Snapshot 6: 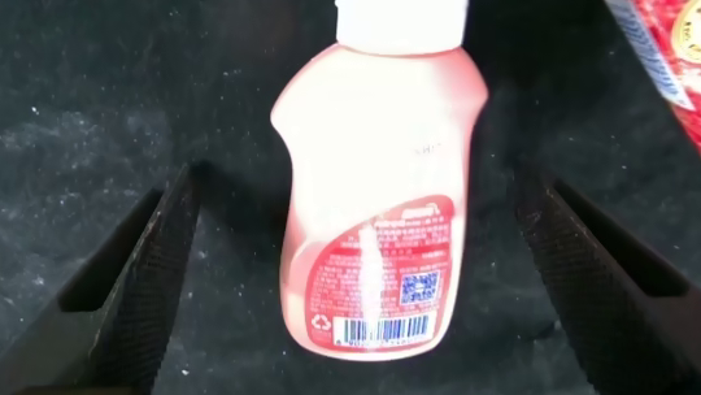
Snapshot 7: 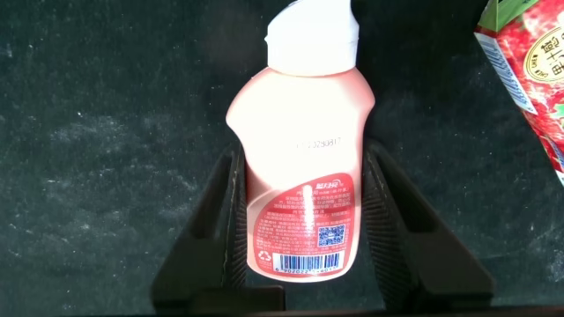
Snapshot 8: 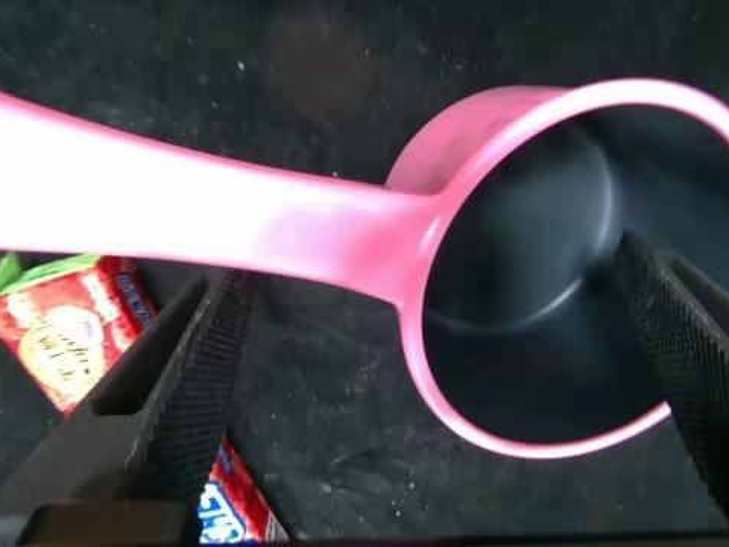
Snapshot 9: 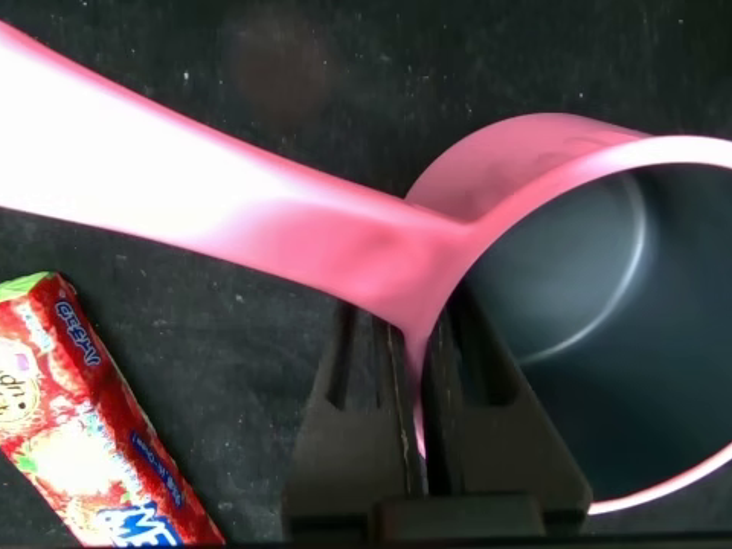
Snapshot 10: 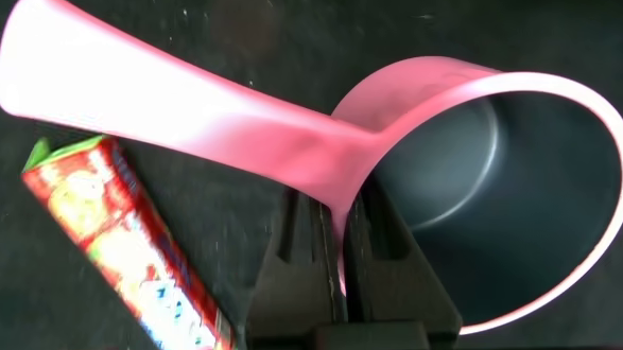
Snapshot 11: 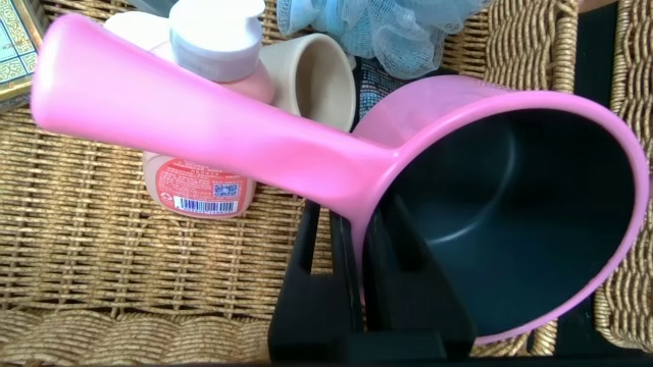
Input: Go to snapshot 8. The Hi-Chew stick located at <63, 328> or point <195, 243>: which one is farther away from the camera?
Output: Hi-Chew stick located at <63, 328>
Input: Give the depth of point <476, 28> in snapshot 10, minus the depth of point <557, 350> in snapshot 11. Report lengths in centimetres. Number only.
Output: -7.8
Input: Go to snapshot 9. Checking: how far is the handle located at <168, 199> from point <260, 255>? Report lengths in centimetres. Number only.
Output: 1.3
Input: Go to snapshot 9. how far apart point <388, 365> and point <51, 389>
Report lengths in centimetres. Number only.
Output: 8.8
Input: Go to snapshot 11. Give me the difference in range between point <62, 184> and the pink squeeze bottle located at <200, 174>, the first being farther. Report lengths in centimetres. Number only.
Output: 2.7
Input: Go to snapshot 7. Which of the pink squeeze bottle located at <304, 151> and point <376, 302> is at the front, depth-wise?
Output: pink squeeze bottle located at <304, 151>
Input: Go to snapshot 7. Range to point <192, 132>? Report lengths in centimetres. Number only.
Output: 11.9
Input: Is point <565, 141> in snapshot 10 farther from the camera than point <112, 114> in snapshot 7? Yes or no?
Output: no
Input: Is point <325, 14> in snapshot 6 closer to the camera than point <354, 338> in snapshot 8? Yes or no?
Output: yes
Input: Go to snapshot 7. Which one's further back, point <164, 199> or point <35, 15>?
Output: point <164, 199>
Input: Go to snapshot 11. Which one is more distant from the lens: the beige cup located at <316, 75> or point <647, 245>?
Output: point <647, 245>
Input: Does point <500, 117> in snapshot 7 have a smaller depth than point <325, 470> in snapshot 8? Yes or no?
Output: yes
